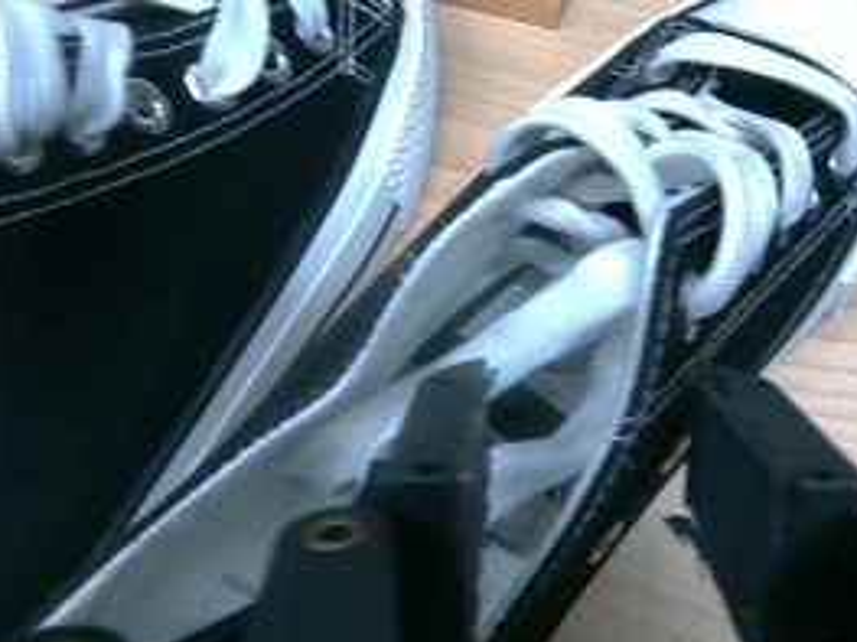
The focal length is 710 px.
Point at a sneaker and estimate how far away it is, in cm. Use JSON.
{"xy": [663, 233], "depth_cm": 9.8}
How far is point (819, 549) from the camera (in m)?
0.077
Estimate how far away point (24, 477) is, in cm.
10.5
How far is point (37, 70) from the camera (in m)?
0.099
